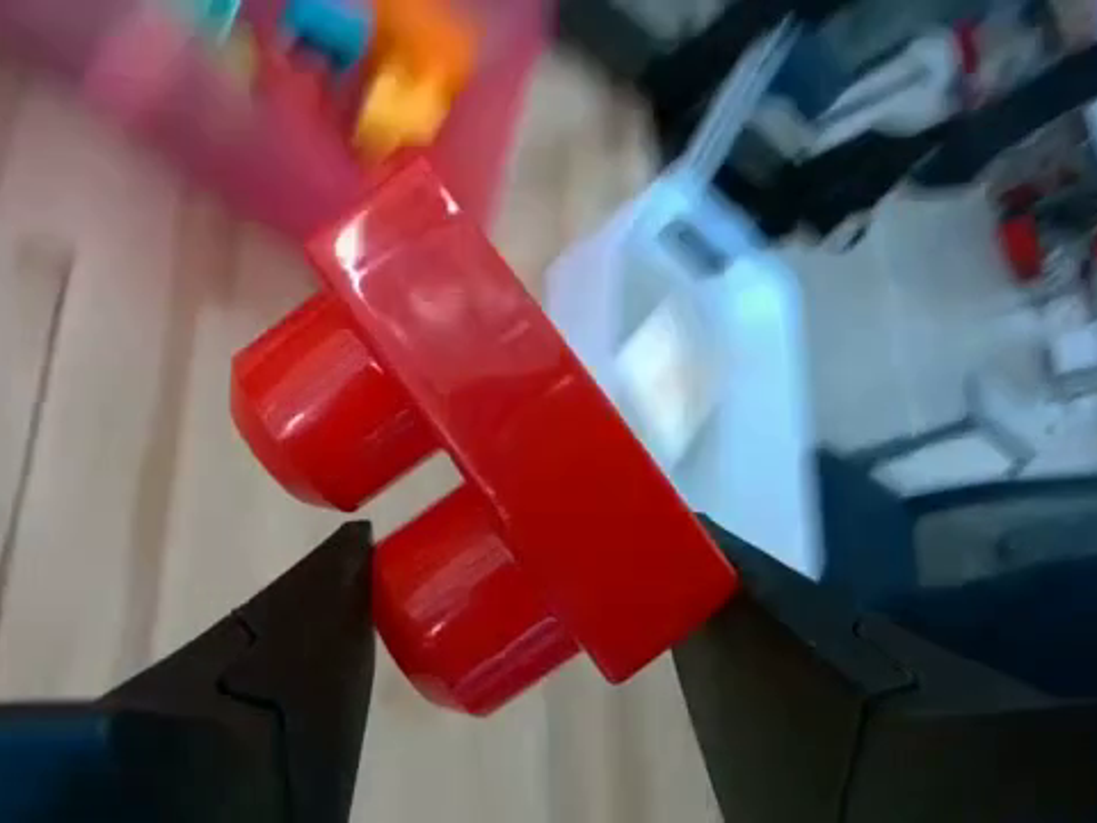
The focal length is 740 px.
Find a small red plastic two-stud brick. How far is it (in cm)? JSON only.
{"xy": [558, 561], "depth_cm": 8.3}
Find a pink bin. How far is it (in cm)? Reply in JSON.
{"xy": [254, 145], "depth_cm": 27.0}
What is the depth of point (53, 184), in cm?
25.0
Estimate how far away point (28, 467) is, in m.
0.222
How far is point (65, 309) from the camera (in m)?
0.241
